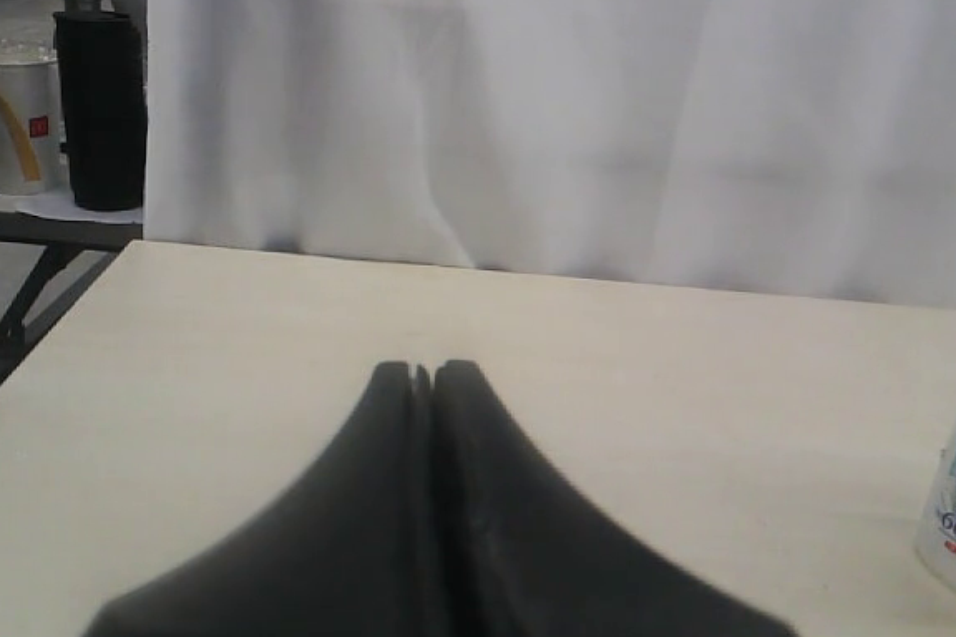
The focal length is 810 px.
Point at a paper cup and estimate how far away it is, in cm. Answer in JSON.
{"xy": [14, 85], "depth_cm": 76.8}
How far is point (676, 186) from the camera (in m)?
0.684
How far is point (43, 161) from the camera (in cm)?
81.3
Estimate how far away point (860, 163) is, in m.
0.680
